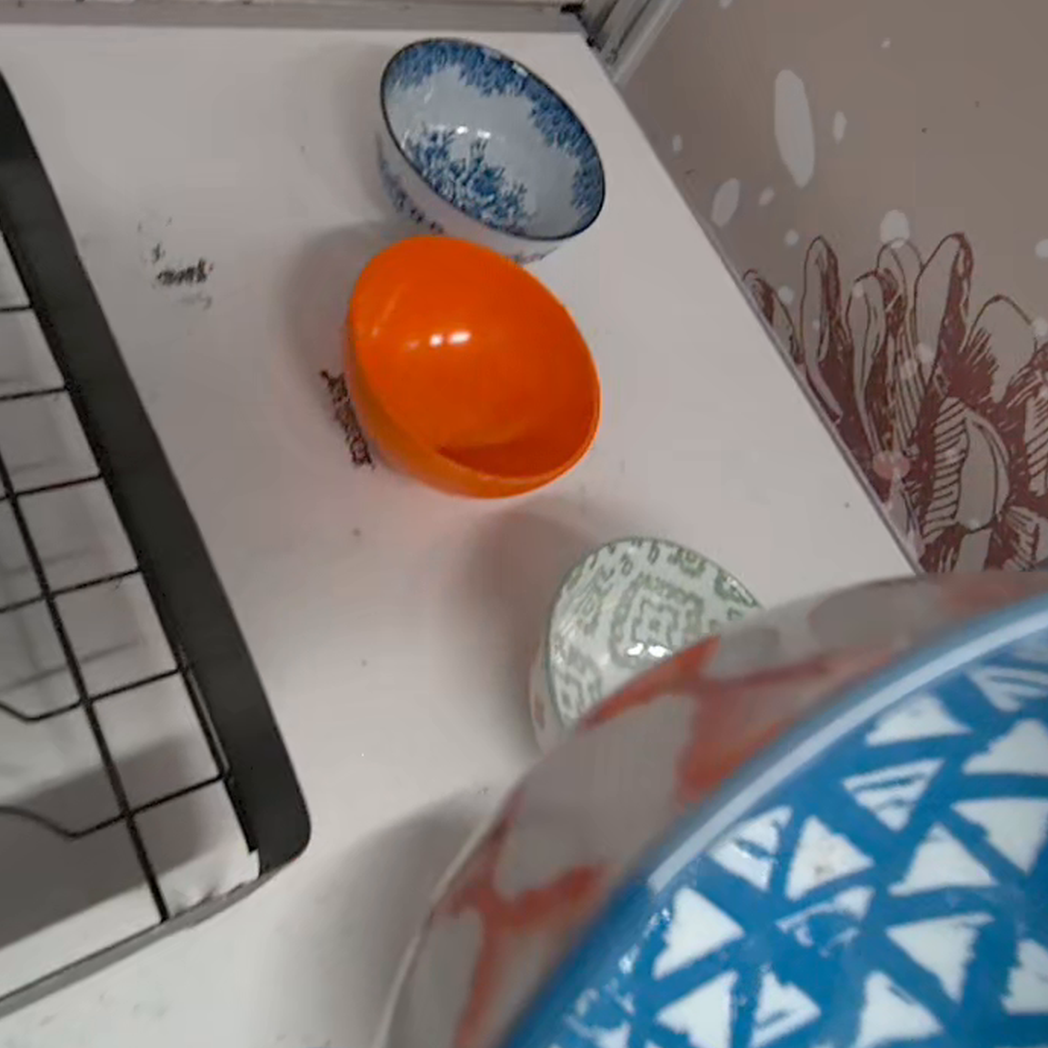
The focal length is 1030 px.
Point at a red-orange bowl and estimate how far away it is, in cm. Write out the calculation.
Location: (476, 387)
Edge pixels: (347, 366), (593, 366)
Apparent size = 593 - 347 = 246 px
Physical size ≈ 10.7 cm
Distance from the camera = focal length · physical size / apparent size = 1030 · 10.7 / 246 = 44.8 cm
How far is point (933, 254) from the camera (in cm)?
58.1
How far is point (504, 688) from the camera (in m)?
0.41
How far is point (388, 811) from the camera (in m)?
0.37
